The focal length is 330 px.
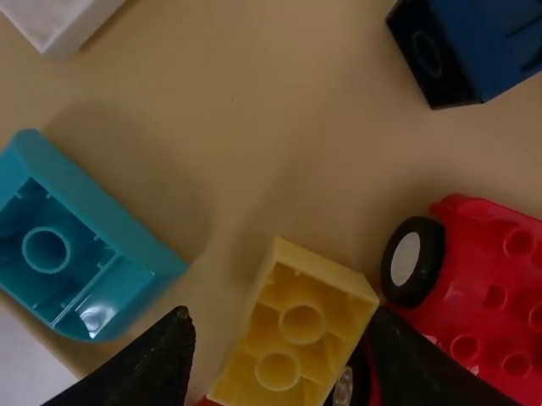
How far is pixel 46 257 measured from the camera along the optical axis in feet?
0.302

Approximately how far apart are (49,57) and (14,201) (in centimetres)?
4.2

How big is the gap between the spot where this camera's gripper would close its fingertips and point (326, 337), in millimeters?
14

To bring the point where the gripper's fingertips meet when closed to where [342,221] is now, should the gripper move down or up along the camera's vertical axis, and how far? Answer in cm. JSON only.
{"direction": "up", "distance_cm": 2.9}

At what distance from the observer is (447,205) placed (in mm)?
99

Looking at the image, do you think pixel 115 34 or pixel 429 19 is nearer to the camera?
pixel 429 19

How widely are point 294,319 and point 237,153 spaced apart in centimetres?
5.4

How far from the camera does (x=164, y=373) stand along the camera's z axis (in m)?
0.074

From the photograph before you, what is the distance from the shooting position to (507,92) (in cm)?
10.4

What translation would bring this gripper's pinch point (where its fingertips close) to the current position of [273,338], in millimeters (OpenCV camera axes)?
(-2, 3, -1)

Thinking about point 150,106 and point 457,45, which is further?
point 150,106

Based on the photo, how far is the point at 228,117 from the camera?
0.106m

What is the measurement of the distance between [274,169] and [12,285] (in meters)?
0.082

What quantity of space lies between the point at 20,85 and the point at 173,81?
49 millimetres

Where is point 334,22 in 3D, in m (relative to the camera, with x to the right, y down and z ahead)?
(0.017, -0.057, 0.101)

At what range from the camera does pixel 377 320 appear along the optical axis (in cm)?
8.9

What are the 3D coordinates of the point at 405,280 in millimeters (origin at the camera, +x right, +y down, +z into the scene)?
(37, 22, 97)

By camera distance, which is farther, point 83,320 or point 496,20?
point 83,320

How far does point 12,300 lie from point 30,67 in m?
0.074

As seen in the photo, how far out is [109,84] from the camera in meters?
0.104

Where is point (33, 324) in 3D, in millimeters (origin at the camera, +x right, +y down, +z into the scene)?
(-77, 37, 103)

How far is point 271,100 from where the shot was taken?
10.5 centimetres

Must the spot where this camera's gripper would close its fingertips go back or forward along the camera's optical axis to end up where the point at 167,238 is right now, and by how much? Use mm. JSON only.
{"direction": "forward", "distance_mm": 18}

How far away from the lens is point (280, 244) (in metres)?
0.105

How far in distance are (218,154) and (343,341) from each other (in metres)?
0.068
